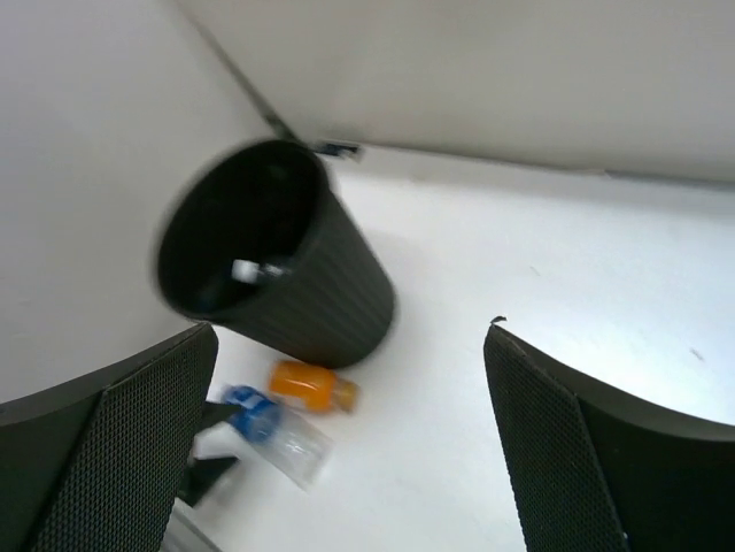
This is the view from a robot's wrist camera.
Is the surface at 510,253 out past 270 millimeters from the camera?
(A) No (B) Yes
B
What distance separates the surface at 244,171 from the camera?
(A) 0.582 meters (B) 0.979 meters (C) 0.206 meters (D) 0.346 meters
A
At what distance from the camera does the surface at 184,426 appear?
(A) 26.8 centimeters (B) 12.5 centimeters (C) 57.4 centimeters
B
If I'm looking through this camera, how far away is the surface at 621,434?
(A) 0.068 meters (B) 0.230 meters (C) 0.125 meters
A
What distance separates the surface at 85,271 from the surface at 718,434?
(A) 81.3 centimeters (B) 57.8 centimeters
A
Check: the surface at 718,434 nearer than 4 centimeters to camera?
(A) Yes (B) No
B
